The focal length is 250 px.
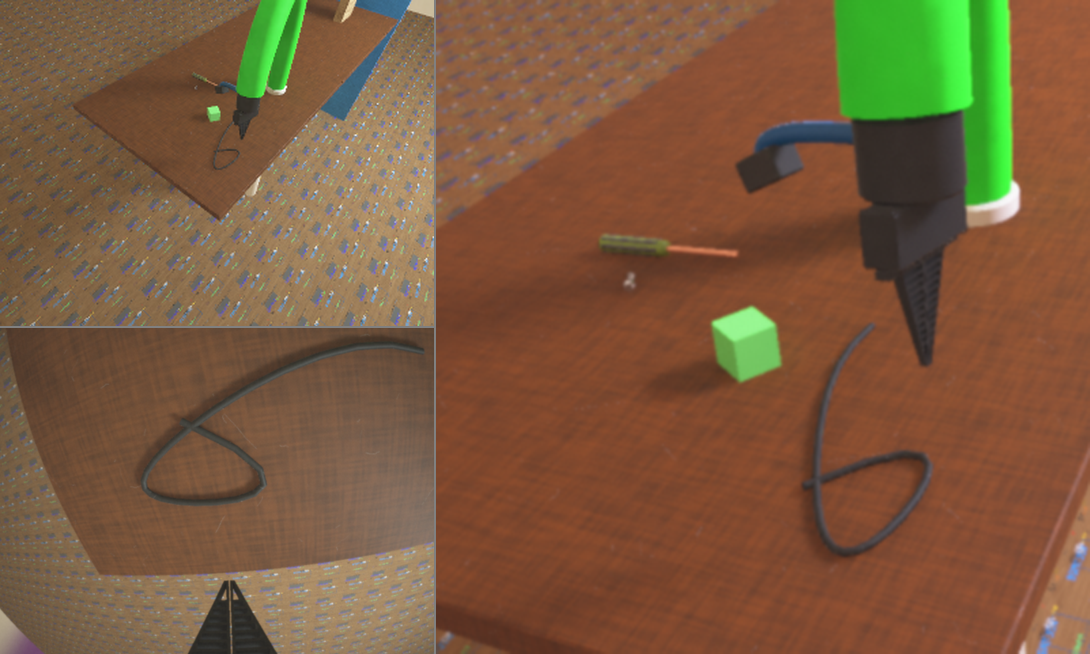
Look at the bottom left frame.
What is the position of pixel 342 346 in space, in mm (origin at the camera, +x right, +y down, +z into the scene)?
(96, -112, 155)

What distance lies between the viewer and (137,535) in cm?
27.2

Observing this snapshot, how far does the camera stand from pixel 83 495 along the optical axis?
0.259 meters

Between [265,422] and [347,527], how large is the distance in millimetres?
136

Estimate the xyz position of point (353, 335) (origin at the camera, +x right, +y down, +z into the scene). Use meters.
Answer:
(0.107, -0.125, 0.152)

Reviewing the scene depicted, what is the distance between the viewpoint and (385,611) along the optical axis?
148.6 cm

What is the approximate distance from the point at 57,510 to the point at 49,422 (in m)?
1.534

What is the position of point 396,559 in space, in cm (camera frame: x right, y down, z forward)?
(113.7, 42.4, 125.8)

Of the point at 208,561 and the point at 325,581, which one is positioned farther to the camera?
the point at 325,581

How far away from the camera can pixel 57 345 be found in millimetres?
184

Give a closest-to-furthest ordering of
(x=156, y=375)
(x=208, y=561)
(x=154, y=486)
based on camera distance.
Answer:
1. (x=156, y=375)
2. (x=154, y=486)
3. (x=208, y=561)

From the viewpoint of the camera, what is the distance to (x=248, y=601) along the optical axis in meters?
1.566

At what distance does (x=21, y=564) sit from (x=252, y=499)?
265.8 cm

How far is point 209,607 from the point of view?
1.651 m

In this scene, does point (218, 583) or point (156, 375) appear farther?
point (218, 583)

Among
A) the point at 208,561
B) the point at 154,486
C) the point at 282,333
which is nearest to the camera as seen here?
the point at 282,333

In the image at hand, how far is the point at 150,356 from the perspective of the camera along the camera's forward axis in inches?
7.24

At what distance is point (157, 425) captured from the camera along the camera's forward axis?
212 millimetres

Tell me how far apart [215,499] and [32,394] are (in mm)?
233

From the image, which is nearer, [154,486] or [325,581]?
[154,486]

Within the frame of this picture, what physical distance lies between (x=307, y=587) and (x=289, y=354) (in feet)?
5.092

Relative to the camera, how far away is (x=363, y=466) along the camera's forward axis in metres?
0.201

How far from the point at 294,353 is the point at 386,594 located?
6.205 feet
